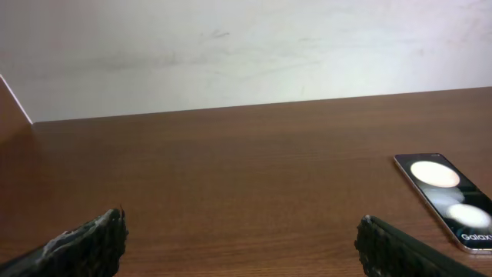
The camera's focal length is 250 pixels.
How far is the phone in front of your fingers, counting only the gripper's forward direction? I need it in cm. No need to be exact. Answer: Projected onto the approach axis, the distance from the fingertips to the phone comes to 16 cm.
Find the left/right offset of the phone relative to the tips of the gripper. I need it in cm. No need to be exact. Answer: The side offset from the fingertips to the phone works out to 26 cm to the right.
